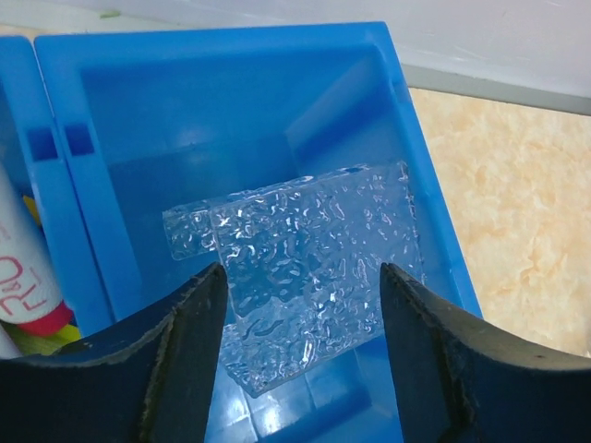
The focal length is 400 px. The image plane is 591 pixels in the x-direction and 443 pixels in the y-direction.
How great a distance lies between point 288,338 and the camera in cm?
15.7

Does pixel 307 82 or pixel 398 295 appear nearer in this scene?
pixel 398 295

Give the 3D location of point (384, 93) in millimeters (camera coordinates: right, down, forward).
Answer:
(43, -62, 193)

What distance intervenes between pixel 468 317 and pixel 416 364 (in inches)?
0.67

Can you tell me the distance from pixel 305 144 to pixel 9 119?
16.9cm

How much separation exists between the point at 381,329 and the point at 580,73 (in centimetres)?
43.3

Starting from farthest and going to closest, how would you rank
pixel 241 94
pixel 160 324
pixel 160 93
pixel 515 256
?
pixel 515 256 > pixel 241 94 > pixel 160 93 > pixel 160 324

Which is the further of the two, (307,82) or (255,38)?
(307,82)

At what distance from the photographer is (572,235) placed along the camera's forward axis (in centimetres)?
40.9

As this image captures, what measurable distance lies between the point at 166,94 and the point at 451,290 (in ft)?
0.514

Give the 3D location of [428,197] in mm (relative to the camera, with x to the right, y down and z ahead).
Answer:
(63, -12, 187)

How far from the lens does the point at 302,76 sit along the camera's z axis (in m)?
0.198

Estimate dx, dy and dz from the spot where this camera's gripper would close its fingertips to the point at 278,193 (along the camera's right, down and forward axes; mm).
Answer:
(-10, -30, 7)

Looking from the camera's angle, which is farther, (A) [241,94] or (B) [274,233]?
(A) [241,94]

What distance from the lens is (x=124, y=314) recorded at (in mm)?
129

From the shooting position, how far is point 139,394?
6.9 cm

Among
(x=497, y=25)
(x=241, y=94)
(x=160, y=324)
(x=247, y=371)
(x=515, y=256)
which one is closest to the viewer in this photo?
(x=160, y=324)

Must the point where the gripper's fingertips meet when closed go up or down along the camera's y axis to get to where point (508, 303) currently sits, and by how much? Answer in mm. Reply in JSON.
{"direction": "down", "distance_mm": 54}

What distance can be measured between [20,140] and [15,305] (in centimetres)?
8.2

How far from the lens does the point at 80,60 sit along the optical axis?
13.6cm

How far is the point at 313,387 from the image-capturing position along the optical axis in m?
0.263

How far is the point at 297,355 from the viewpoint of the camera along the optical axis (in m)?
0.159

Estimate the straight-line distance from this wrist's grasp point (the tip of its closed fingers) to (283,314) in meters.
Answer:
0.020

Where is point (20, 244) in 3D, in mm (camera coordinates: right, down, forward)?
(-105, 9, 154)

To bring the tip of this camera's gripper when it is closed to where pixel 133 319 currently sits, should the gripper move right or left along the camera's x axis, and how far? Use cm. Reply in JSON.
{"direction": "left", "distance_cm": 4.1}

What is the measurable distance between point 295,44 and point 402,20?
191 millimetres

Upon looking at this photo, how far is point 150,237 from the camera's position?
0.237 m
